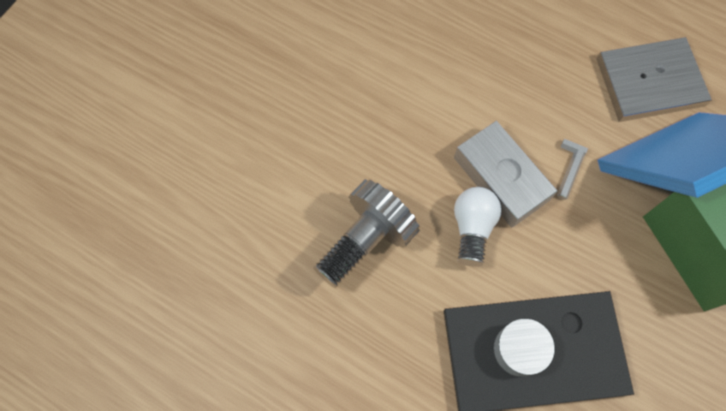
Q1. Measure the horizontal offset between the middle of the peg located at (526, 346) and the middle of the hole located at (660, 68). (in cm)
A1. 22.4

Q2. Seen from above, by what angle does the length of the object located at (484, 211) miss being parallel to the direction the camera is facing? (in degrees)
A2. 11

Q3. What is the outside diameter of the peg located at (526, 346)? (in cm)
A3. 3.2

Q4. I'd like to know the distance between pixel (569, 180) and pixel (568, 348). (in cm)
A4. 11.2

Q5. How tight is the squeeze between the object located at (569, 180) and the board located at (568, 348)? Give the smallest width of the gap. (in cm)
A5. 6.4

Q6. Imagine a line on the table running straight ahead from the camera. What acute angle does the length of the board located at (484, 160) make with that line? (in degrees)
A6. 35

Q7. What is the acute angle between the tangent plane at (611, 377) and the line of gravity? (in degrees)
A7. 90

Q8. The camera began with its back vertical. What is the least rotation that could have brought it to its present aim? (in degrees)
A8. 71

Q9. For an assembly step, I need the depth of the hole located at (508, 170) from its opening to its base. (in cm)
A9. 0.3

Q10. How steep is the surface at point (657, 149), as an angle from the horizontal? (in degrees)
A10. 56

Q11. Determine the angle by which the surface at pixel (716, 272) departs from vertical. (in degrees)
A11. 0

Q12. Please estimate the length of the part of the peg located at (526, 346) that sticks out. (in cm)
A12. 1.7

